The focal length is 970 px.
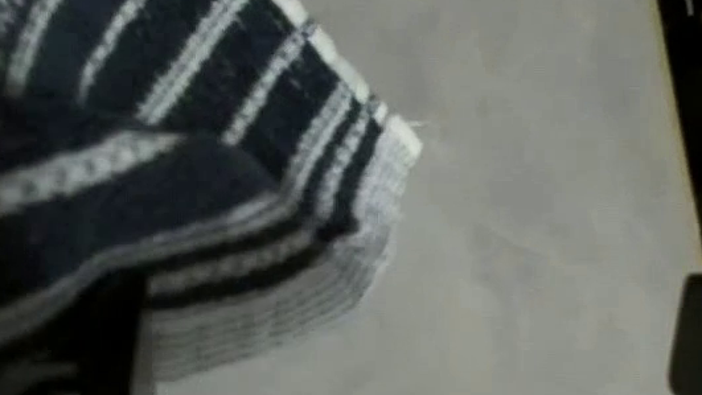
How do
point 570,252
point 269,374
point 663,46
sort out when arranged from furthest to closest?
1. point 663,46
2. point 570,252
3. point 269,374

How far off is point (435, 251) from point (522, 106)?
8.1 centimetres

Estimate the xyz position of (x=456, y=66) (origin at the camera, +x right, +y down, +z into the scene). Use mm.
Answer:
(34, -43, 323)

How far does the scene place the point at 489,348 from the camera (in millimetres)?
304

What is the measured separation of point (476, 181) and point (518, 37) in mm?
68

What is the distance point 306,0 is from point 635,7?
0.212 m

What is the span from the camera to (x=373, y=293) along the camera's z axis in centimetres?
26.9

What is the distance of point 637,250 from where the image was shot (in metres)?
0.389

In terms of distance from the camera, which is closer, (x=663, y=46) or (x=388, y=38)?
(x=388, y=38)

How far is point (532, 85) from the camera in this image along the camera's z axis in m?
0.357

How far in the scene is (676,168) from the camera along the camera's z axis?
1.413 ft

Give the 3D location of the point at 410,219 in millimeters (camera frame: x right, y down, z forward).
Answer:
(17, 7, 288)

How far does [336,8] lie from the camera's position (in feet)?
0.927

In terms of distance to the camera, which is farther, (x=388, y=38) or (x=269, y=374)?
(x=388, y=38)

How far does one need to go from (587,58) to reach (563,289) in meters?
0.100

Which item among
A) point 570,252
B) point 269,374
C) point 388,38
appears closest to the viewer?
point 269,374

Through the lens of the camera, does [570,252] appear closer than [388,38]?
No

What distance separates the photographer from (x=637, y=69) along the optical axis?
0.423 metres

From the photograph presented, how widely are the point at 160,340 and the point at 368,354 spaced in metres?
0.111

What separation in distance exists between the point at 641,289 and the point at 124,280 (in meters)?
0.280

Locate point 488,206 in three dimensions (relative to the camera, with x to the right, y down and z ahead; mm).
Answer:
(43, 3, 320)

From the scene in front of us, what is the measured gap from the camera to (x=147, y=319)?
5.91 inches

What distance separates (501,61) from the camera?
1.130 feet
